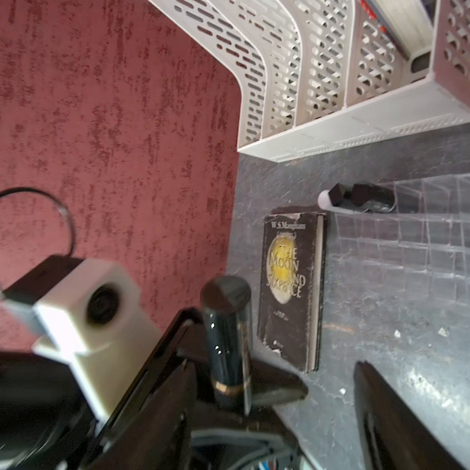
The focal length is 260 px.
Does moving the organizer at (445, 253) to the image centre require decreasing its x-coordinate?
Answer: yes
If you counted objects on each side of the photo's vertical midline, which side's count, right or left, would leave out the organizer at (445, 253)?
Answer: left
